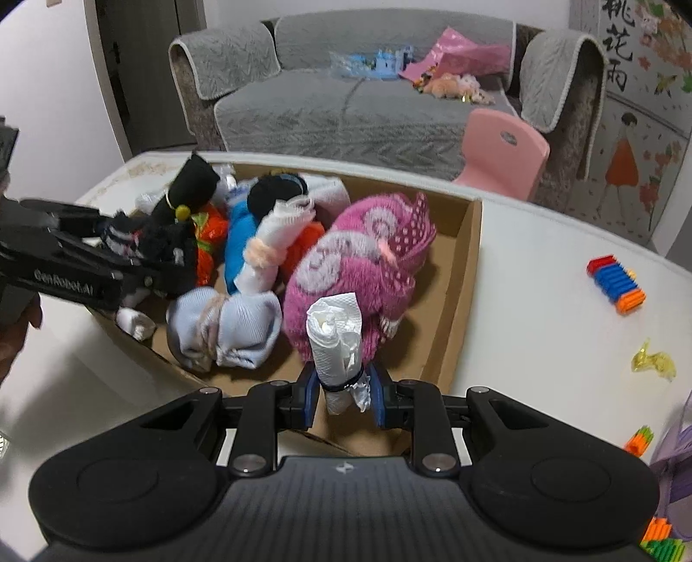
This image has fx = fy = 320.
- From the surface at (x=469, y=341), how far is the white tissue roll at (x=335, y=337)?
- 0.135 m
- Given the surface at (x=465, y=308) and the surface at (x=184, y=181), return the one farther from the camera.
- the surface at (x=184, y=181)
